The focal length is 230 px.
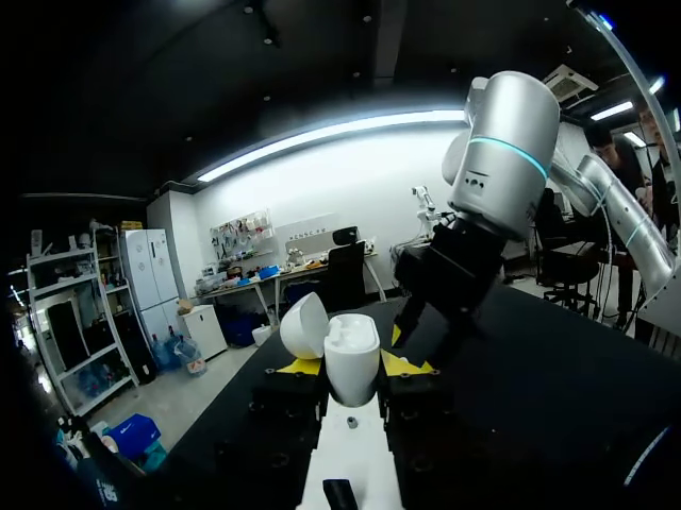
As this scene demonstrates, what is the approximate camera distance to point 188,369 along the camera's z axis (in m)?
1.68

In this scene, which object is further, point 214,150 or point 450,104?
point 214,150

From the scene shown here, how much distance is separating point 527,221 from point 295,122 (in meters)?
3.19

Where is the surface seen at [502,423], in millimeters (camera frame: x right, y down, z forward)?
(155, 165, 156)

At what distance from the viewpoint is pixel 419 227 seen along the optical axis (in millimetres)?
3021

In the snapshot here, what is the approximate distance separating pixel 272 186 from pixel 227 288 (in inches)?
65.15

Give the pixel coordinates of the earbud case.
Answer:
(351, 351)

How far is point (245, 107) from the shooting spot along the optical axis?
7.636 feet

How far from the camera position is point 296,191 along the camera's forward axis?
10.174 feet

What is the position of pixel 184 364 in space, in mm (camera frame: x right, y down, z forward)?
(-1795, 1020, 1672)

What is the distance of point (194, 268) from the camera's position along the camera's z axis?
2.98m

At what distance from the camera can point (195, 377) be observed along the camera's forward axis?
172.3 cm

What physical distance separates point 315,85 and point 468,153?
128.08 inches

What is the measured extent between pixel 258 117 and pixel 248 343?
10.171ft

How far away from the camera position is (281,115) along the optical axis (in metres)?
2.46

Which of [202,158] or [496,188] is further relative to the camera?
[202,158]

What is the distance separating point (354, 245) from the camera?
2.10 meters

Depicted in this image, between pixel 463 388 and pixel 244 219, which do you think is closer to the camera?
pixel 463 388
